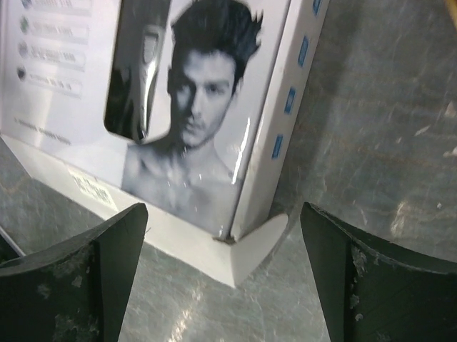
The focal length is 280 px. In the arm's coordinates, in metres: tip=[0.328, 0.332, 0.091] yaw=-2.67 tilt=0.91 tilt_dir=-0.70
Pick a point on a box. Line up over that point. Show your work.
Box: at (161, 103)
Spot straight below the gripper: (234, 206)
Gap right in the image: about -0.050 m
Gap up in the image: about 0.063 m
Image right, in the arm's axes = (cos(yaw), sin(yaw)) = (cos(-2.67), sin(-2.67)) = (-0.891, -0.454)
Image up, in the arm's axes = (-sin(yaw), cos(yaw)) = (0.454, -0.891)
Move = gap right * image right + gap up * image up = -0.050 * (-0.891, -0.454) + 0.063 * (0.454, -0.891) = (0.073, -0.033) m
Goal = tip + move = (0.328, 0.332) + (0.073, -0.033) = (0.401, 0.299) m
Distance to move = sqrt(0.073^2 + (-0.033)^2) = 0.080 m
Lined up before moving (within 0.02 m)? 0.080 >= 0.02, so no
